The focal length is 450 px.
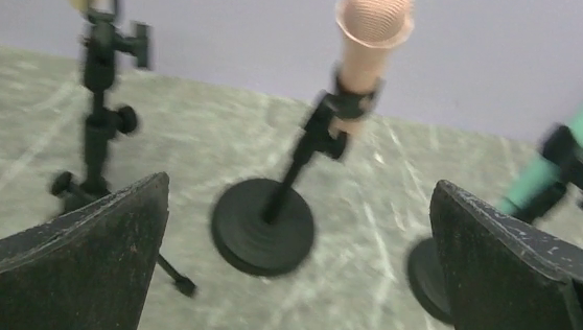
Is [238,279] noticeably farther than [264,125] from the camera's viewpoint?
No

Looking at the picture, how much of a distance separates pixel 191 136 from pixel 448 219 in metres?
0.44

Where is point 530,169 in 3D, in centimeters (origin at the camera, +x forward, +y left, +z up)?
(43.2, -23.6, -0.5)

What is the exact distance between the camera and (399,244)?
21.23 inches

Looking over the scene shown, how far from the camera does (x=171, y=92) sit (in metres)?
0.57

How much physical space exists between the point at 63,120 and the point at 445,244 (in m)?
0.47

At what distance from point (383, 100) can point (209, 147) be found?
0.28m

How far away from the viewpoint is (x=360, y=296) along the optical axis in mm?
479

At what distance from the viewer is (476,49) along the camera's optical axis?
61.6cm

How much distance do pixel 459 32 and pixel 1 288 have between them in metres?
0.62

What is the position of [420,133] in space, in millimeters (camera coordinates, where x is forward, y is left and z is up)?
(693, -202, 50)

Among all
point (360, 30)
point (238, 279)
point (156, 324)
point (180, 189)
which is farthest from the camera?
point (180, 189)

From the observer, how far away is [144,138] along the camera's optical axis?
51.3 centimetres

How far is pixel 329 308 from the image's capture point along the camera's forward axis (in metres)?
0.46

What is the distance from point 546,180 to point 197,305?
1.110ft

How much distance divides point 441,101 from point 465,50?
0.321ft

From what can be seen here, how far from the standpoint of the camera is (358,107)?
0.39m

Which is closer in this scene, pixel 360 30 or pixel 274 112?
pixel 360 30

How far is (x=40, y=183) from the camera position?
0.44 m

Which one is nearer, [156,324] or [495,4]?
[156,324]

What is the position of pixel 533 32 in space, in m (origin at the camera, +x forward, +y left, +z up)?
(0.601, -0.340, 0.185)

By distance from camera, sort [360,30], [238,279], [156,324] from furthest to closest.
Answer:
1. [238,279]
2. [156,324]
3. [360,30]

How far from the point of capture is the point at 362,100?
38.1 centimetres
